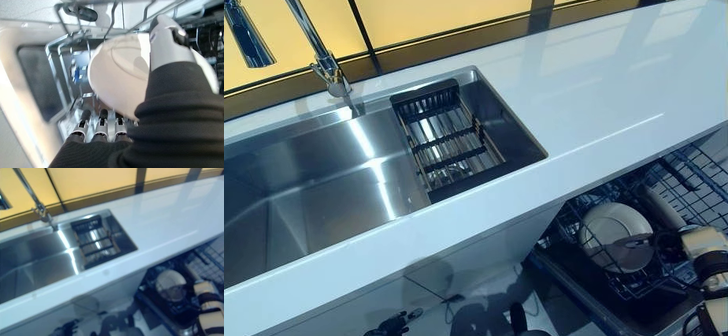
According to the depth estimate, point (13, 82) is 18.2 cm from the camera.
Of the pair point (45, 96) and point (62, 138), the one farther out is point (62, 138).
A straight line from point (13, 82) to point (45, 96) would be 5.8 cm long.
